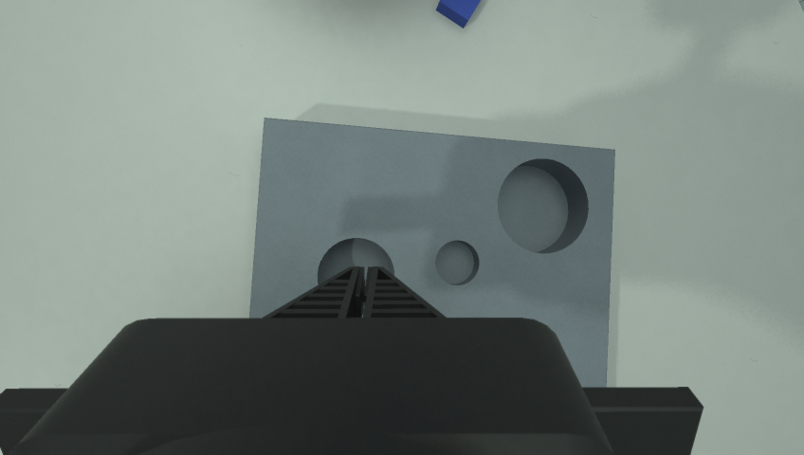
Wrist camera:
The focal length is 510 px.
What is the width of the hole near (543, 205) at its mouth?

3.6 cm

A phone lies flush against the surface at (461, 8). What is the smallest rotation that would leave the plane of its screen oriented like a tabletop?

1 degree

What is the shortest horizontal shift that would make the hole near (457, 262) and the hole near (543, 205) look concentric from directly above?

4.0 cm

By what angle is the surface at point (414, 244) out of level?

0 degrees

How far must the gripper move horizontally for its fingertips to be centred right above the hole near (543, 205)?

7.4 cm

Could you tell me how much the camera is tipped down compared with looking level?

82 degrees

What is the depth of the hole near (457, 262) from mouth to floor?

0.7 cm

